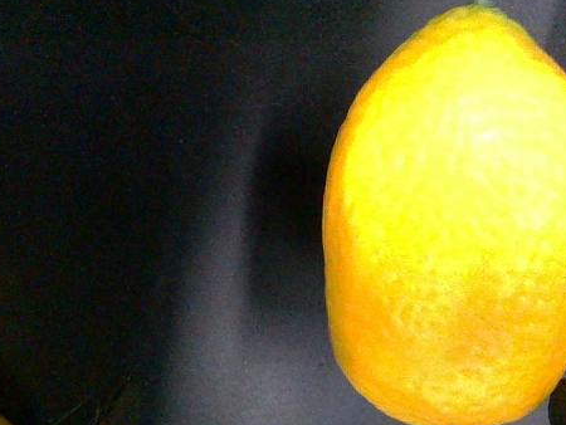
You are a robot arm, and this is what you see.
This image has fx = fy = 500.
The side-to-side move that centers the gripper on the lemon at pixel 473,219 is 20 mm to the right.
